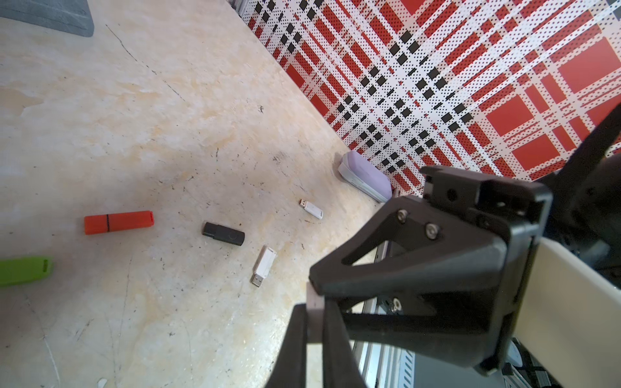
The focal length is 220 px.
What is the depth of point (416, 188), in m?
0.72
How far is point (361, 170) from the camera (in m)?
0.55
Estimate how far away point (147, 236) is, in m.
0.25
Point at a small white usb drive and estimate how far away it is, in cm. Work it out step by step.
Position in the image: (305, 204)
Edges: (299, 201), (322, 215)
Apparent size = sqrt((322 - 299)**2 + (215 - 201)**2) = 27 px
Actual size ~ 5.3 cm
Depth = focal length * actual size / apparent size = 220 * 5.3 / 27 = 43.2 cm
